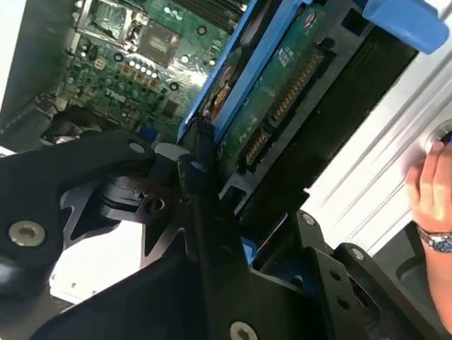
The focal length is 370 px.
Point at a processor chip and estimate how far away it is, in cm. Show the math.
Pixel: (159, 42)
Edges: (142, 36), (175, 52)
Size in the image = √((175 - 142)² + (52 - 36)²) = 37 px
Real size ≈ 4.2 cm
Distance from the camera = focal length · real size / size in the image = 370 · 4.2 / 37 = 42.0 cm
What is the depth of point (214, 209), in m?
0.09
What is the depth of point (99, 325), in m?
0.06
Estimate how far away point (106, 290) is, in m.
0.07
